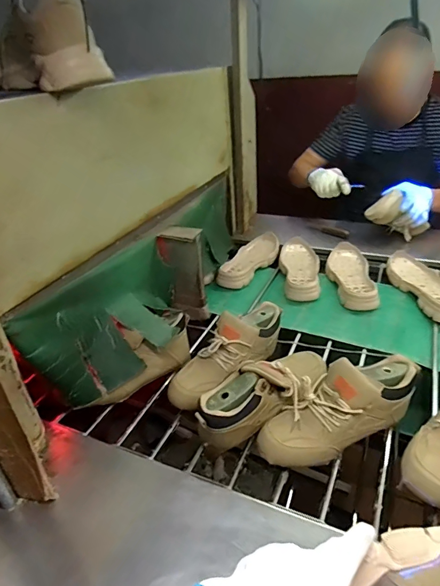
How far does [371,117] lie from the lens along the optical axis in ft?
4.489

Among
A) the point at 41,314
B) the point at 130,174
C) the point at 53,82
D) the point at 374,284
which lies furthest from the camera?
the point at 374,284

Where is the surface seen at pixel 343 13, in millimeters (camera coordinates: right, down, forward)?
(342, -774, 1096)

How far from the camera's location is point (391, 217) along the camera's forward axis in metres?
1.149

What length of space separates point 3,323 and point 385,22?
129.1 centimetres

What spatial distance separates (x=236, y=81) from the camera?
109.8 cm

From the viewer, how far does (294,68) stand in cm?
118.5

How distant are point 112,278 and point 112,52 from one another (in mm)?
409

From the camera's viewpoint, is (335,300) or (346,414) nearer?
(346,414)

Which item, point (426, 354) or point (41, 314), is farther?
point (426, 354)

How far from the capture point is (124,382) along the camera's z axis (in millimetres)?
739

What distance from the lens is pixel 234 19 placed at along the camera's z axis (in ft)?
3.368

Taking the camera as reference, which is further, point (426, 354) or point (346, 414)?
point (426, 354)

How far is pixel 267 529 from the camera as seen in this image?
0.507 m

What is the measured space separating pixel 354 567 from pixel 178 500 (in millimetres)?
266

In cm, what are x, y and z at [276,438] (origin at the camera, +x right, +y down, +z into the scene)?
(8.7, 22.4, 60.7)

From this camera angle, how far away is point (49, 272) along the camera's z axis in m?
0.625

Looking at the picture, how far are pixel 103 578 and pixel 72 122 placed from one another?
0.635m

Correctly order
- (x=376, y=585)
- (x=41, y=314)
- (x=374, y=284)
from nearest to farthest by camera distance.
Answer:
(x=376, y=585)
(x=41, y=314)
(x=374, y=284)

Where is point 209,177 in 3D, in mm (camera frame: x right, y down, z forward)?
(-28, -311, 1071)

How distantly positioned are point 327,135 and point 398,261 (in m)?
0.592

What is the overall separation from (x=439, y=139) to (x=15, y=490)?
1.512 meters

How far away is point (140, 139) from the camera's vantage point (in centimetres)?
79.4
